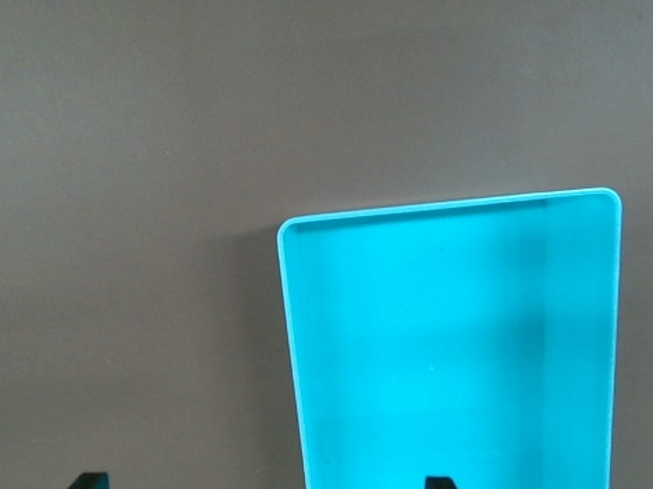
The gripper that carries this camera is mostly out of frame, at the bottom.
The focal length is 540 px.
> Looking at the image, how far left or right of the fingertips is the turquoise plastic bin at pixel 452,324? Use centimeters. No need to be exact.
15 cm to the right.
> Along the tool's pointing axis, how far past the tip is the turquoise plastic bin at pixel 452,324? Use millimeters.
Approximately 331 mm.
